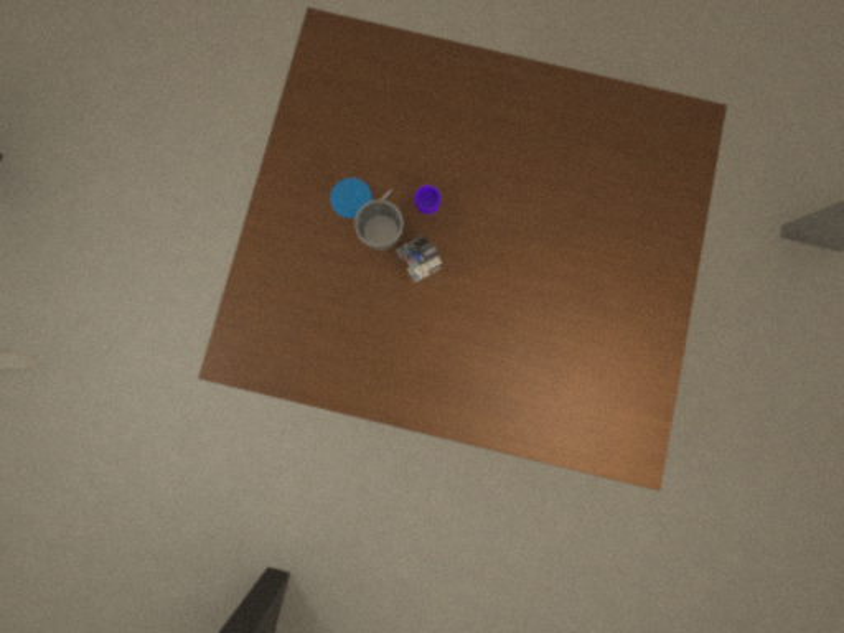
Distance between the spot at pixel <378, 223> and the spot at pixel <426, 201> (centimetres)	12.8
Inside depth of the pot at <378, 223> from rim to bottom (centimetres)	6.6
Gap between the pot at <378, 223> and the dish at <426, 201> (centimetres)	5.5
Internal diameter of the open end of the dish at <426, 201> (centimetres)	5.3
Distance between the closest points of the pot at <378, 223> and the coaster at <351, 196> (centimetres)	1.8
